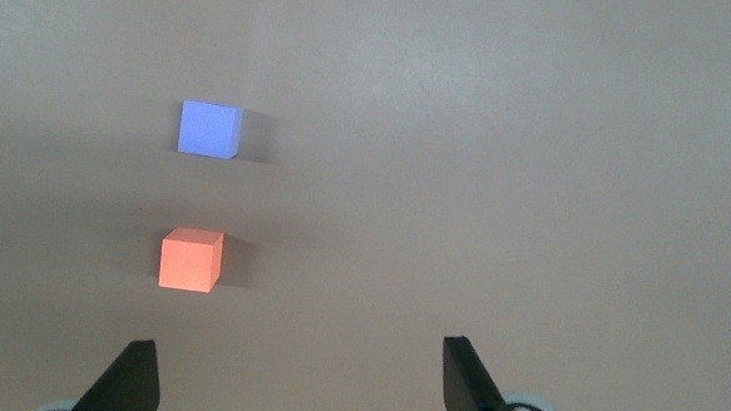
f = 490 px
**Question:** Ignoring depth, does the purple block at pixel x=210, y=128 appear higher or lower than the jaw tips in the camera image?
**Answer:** higher

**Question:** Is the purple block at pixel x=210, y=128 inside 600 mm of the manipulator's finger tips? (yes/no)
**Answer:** yes

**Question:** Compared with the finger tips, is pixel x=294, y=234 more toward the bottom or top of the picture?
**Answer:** top

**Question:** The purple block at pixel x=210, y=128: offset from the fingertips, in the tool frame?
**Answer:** left by 127 mm, up by 61 mm and forward by 406 mm

